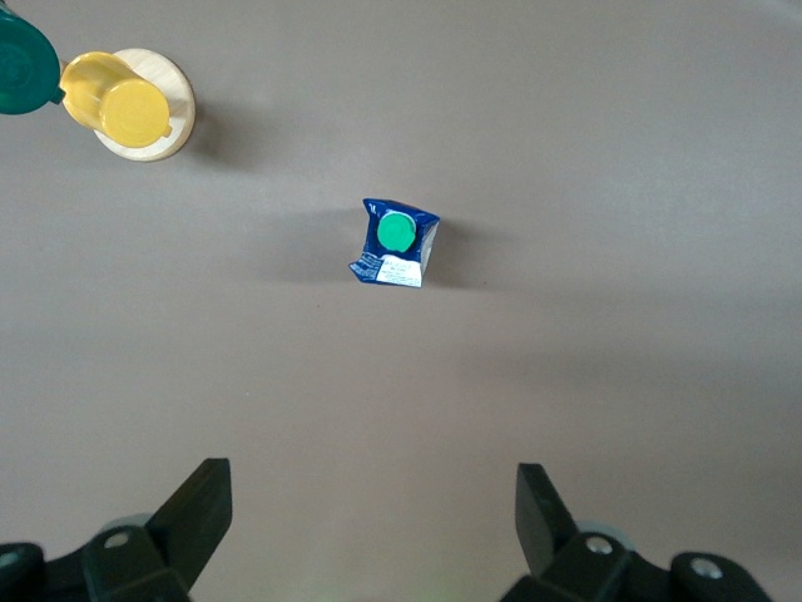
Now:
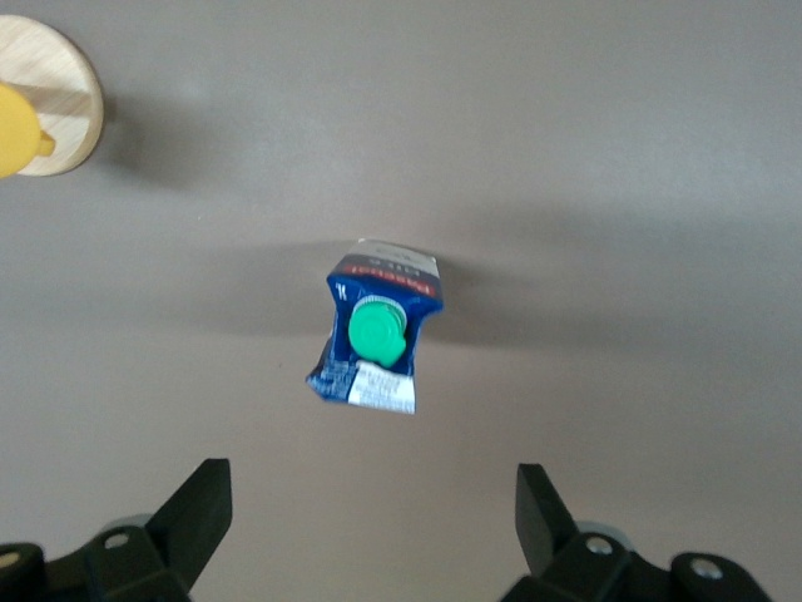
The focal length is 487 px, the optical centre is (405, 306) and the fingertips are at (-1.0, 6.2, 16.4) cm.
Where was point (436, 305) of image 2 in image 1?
[434, 219]
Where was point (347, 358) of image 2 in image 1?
[376, 253]
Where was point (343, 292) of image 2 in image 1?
[374, 209]
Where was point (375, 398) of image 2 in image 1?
[394, 277]
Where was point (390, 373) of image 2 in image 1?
[404, 260]
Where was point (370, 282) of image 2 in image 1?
[391, 204]
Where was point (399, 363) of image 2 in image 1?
[411, 248]
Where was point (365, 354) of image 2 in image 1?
[388, 247]
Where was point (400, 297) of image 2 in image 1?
[411, 213]
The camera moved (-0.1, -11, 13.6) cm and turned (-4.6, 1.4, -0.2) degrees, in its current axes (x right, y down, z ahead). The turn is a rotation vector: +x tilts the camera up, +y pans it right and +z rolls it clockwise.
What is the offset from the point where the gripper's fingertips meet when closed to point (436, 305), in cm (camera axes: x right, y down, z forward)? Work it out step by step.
In image 1: (434, 219)
Lens distortion: small
Corrected for the turn = (434, 219) rotated by (4.6, -1.4, 0.2) degrees = (423, 178)
Parallax in y = 178 - 305 = -127 px
Pixels from centre = 178 - 306 = -128 px
Depth = (focal length · move down - pixels from centre · move ahead) / parallax = (487 · (-11) - (-128) · 13.6) / (-127) = (-5357 - (-1740.8)) / (-127) = -3616.2 / (-127) = 28.5 cm
Right of the camera = (x - centre x) · depth / focal length = (436 - 405) · 28.5 / 487 = 1.8 cm
Down from the camera = (y - centre y) · depth / focal length = (305 - 306) · 28.5 / 487 = -0.1 cm
Offset = (right, down, depth) - fingertips = (1.8, -0.1, 28.5) - (-1.0, 6.2, 16.4) = (2.8, -6.3, 12.1) cm
Would closing now pinch that exact spot? no
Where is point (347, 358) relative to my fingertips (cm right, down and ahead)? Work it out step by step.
In image 1: (376, 253)
Lens distortion: small
Corrected for the turn = (376, 253) rotated by (4.6, -1.4, 0.2) degrees = (364, 213)
Parallax in y = 213 - 358 = -145 px
Pixels from centre = 213 - 306 = -93 px
Depth = (focal length · move down - pixels from centre · move ahead) / parallax = (487 · (-11) - (-93) · 13.6) / (-145) = (-5357 - (-1264.8)) / (-145) = -4092.2 / (-145) = 28.2 cm
Right of the camera = (x - centre x) · depth / focal length = (347 - 405) · 28.2 / 487 = -3.4 cm
Down from the camera = (y - centre y) · depth / focal length = (358 - 306) · 28.2 / 487 = 3.0 cm
Offset = (right, down, depth) - fingertips = (-3.4, 3.0, 28.2) - (-1.0, 6.2, 16.4) = (-2.4, -3.2, 11.8) cm
Would closing now pinch that exact spot? no
